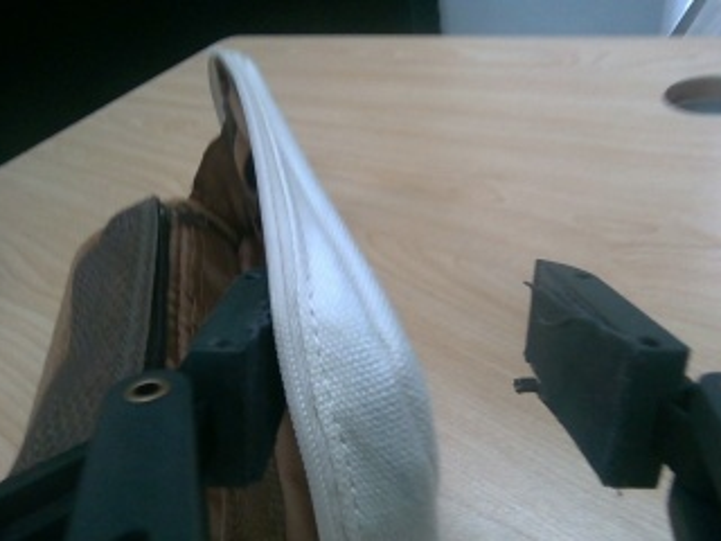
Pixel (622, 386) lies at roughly 7.0cm from the camera.
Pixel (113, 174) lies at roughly 40.5cm from the camera.
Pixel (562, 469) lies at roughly 15.4cm from the camera.
